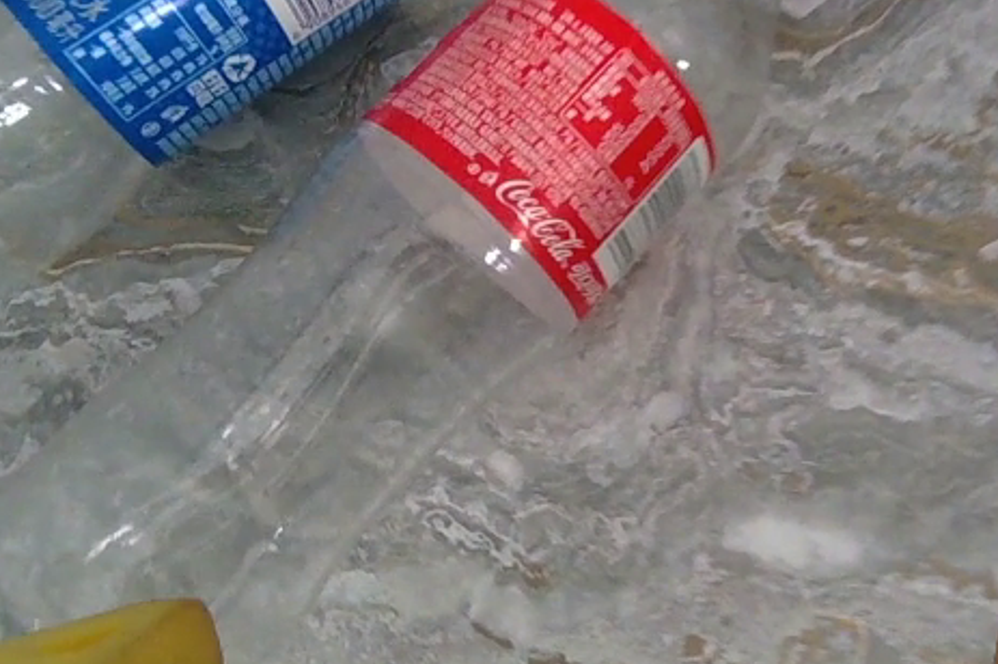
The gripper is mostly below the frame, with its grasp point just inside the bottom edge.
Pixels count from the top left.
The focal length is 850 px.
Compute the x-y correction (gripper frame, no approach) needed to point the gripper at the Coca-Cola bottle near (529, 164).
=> Move the gripper 14 mm to the left and 32 mm up.
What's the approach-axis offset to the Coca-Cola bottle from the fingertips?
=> I'd say 82 mm.
